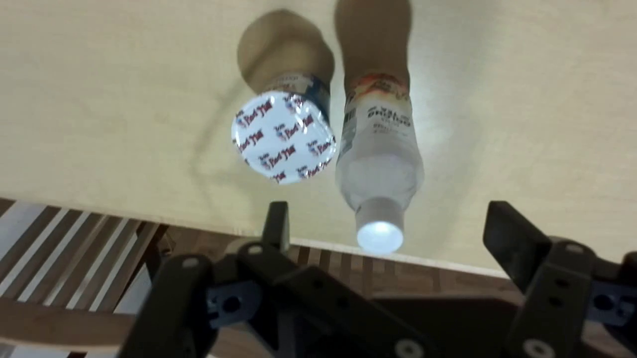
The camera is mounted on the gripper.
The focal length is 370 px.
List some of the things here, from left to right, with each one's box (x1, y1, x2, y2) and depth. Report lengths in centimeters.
1. wooden slatted chair: [0, 206, 163, 352]; 69.2 cm
2. foil-lidded cup: [231, 73, 337, 184]; 33.5 cm
3. clear plastic bottle: [336, 74, 424, 255]; 24.8 cm

